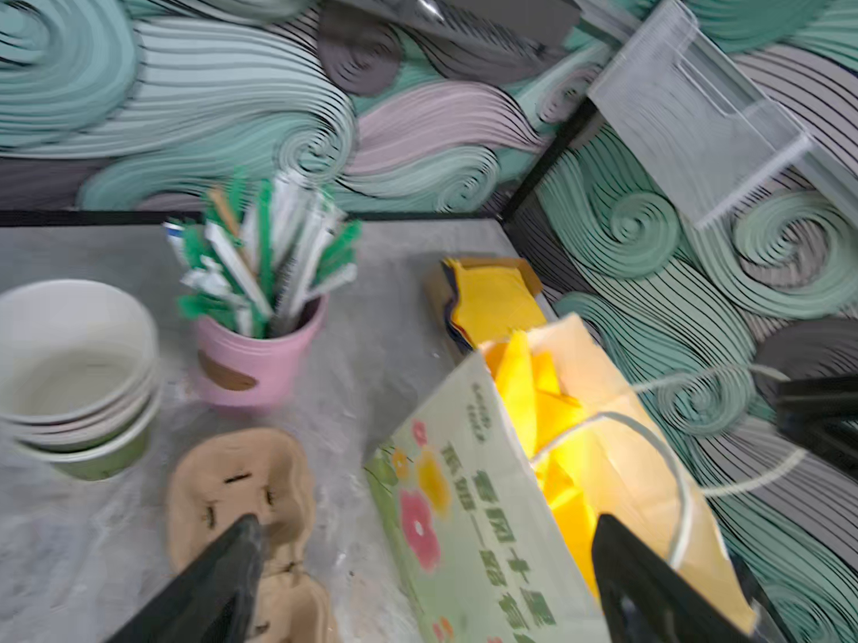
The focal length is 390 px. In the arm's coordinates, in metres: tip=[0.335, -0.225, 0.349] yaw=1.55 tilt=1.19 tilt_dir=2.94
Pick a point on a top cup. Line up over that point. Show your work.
Top cup: pixel (54, 347)
Spot straight below the gripper: (259, 618)
Gap right in the picture ≈ -0.184 m
Gap up in the picture ≈ 0.133 m
Picture right, in the arm's axes = (cos(yaw), sin(yaw)) = (cos(1.55), sin(1.55)) = (0.021, 1.000)
Picture up, in the arm's axes = (-sin(yaw), cos(yaw)) = (-1.000, 0.021)
Move = gap right × picture right + gap up × picture up = -0.184 × (0.021, 1.000) + 0.133 × (-1.000, 0.021) = (-0.137, -0.181) m
New position = tip + move = (0.335, -0.225) + (-0.137, -0.181) = (0.198, -0.406) m
Length of the move = √((-0.137)² + (-0.181)²) = 0.227 m
Already lined up (within 0.02 m)? 0.227 ≥ 0.02, so no
